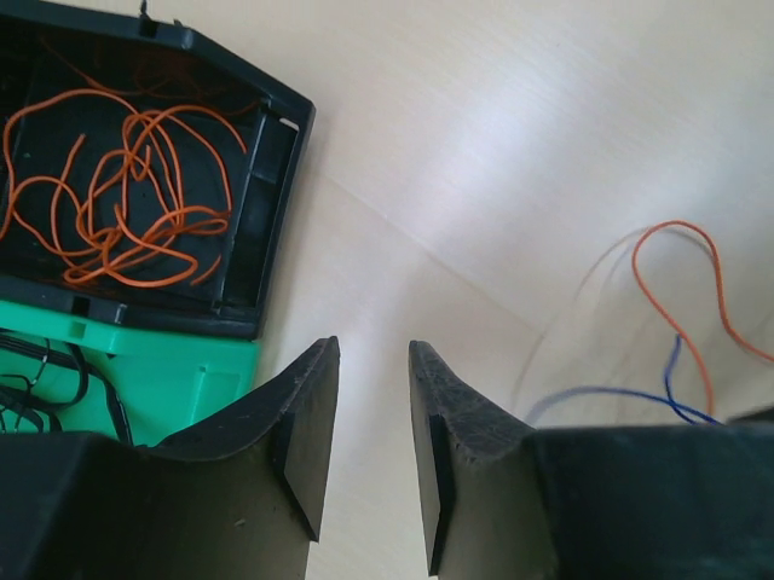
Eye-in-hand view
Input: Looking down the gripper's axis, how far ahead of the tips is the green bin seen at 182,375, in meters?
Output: 0.046 meters ahead.
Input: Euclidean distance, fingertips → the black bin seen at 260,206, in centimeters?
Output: 10.7 centimeters away.
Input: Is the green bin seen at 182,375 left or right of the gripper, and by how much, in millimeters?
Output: Looks like 106 millimeters to the left.
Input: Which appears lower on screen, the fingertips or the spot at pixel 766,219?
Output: In the picture, the fingertips appear lower than the spot at pixel 766,219.
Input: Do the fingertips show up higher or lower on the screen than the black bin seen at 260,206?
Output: In the picture, the fingertips appear lower than the black bin seen at 260,206.
